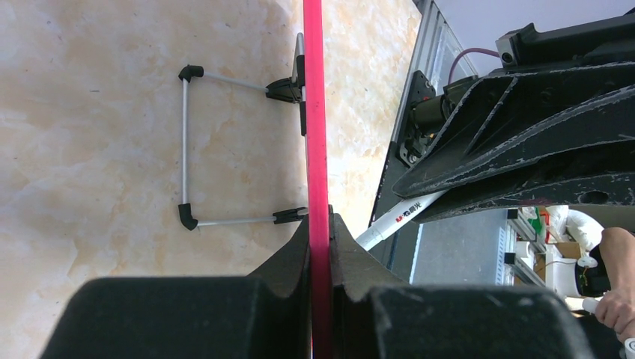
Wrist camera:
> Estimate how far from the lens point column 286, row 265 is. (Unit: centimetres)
8.8
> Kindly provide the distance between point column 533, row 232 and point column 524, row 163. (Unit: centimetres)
97.8
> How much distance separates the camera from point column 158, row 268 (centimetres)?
28.0
